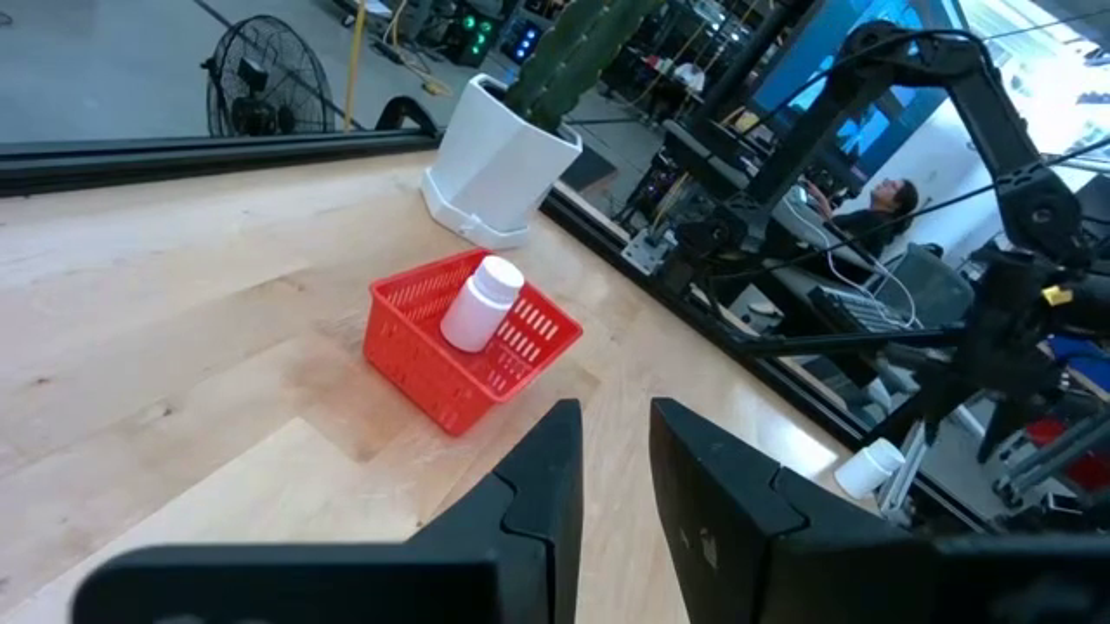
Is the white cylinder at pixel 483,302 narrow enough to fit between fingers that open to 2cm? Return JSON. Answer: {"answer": false}
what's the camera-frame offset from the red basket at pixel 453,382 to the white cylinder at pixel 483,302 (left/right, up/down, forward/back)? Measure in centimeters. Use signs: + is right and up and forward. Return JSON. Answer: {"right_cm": 1.0, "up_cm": 5.2, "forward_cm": 6.4}
